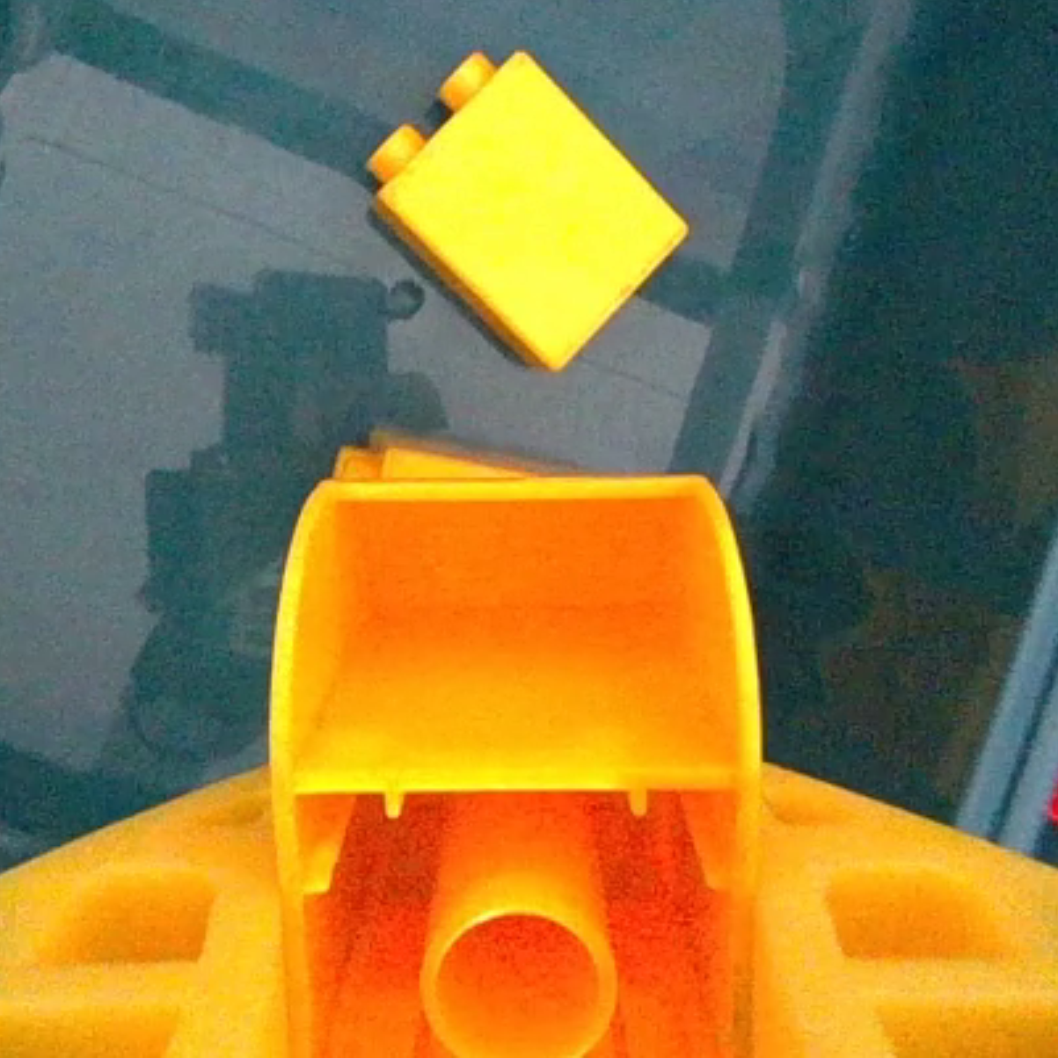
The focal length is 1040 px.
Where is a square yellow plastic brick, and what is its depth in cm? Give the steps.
Location: (531, 215)
Edge pixels: (442, 124), (622, 305)
Size in pixels = √((622 − 442)² + (305 − 124)²) = 255 px
Real size ≈ 3.9 cm
Depth = focal length × real size ÷ size in pixels = 1040 × 3.9 ÷ 255 = 15.9 cm
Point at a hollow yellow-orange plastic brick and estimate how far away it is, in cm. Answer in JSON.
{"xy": [513, 637], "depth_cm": 9.0}
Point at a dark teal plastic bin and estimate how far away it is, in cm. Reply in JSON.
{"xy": [51, 373], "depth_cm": 16.3}
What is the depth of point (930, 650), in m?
0.142
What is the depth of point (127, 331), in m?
0.164
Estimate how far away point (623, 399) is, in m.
0.181
